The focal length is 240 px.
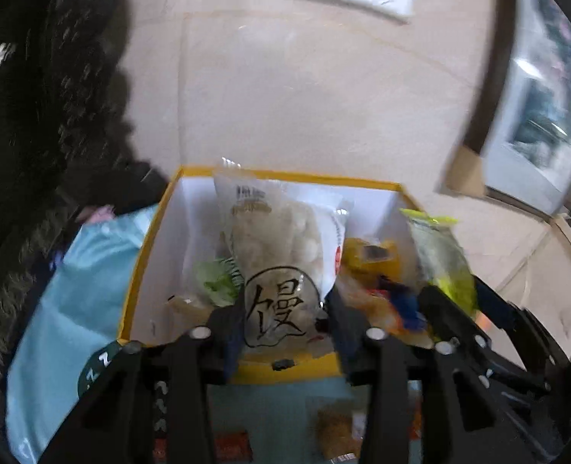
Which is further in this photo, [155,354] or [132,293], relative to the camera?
[132,293]

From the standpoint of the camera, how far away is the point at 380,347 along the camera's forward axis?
6.8cm

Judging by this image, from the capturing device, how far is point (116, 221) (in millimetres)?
282

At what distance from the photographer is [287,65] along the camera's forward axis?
0.256 metres

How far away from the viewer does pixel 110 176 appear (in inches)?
10.45

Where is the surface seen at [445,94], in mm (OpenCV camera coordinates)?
(259, -222, 263)

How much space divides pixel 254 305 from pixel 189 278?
0.714ft

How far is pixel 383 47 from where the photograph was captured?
9.02 inches

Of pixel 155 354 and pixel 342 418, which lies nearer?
pixel 155 354

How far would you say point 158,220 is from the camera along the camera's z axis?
20.8cm

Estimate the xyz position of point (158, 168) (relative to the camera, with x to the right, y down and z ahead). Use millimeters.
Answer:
(-218, -109, 352)

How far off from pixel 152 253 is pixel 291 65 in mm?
283

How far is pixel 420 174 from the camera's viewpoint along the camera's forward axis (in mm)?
370

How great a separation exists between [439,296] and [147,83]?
16.29 inches

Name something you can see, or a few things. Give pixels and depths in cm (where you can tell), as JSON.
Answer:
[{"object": "yellow-rimmed box", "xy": [287, 174], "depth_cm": 29.6}, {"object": "blue cloth", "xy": [76, 292]}]

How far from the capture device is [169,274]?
0.233 metres

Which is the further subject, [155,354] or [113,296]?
[113,296]

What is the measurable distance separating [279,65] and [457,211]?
0.466 m
